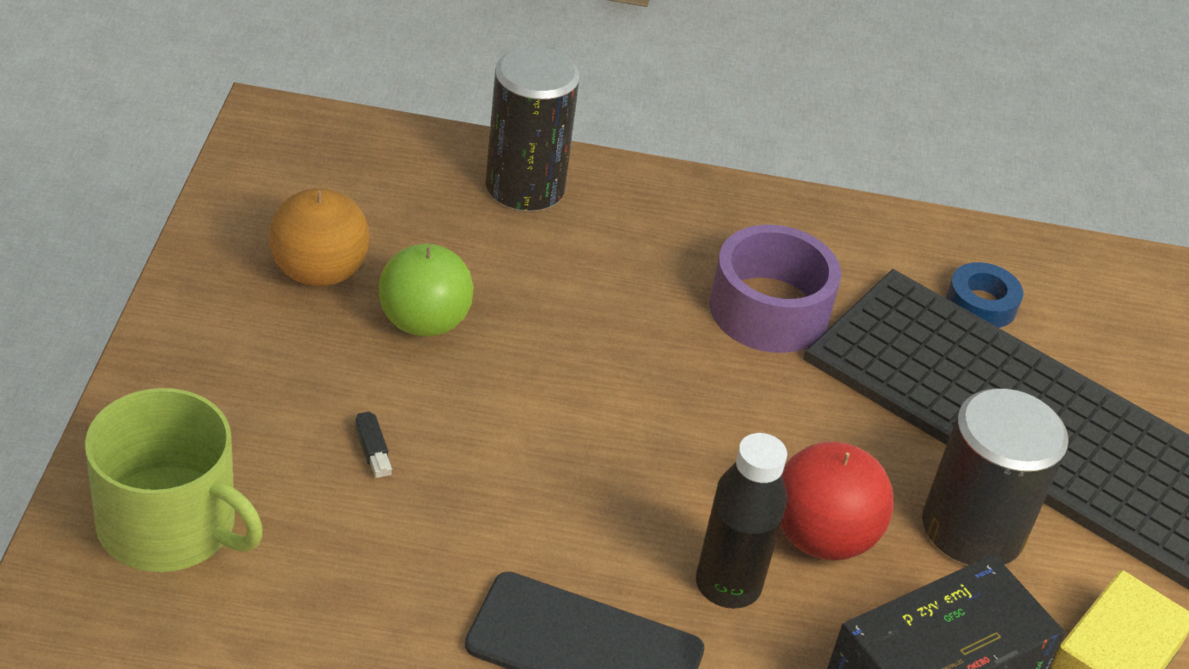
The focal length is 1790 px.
1. Tell me how far into the scene the point at column 605, row 87 sits, measured from the camera. No need to be exact. Write numbers in words.
Two hundred eighty-four centimetres
2. What's the depth to the can located at column 531, row 128? No need to be exact. Write numbers in words.
One hundred forty centimetres
3. Which is closest to the camera between the point at column 659, row 138 and the point at column 1109, row 404?
The point at column 1109, row 404
4. Tell me how far into the scene the point at column 690, row 512 sits, measured from the camera. No need to be exact. Write numbers in words.
One hundred twenty-five centimetres
5. From this vantage point, how far off is the point at column 960, row 661? No need to be exact. Write numbers in words.
One hundred nine centimetres
6. The point at column 994, row 515 — depth? No need to be exact. Write numbers in words.
One hundred twenty centimetres
